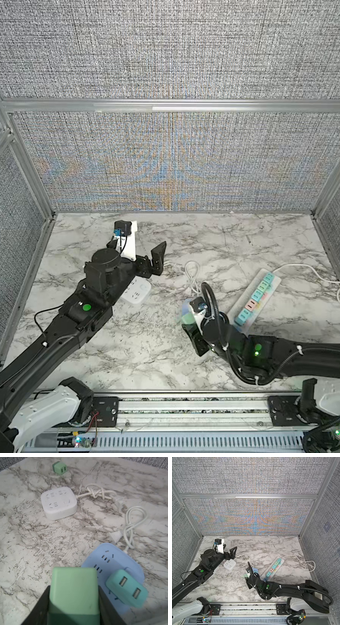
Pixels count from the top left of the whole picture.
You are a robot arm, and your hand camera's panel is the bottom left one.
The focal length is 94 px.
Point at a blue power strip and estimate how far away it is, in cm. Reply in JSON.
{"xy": [120, 557], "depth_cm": 18.8}
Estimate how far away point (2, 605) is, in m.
0.18
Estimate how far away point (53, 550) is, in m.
0.24
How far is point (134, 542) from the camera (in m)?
0.24
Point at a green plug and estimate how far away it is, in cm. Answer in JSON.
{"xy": [73, 583], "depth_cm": 7.8}
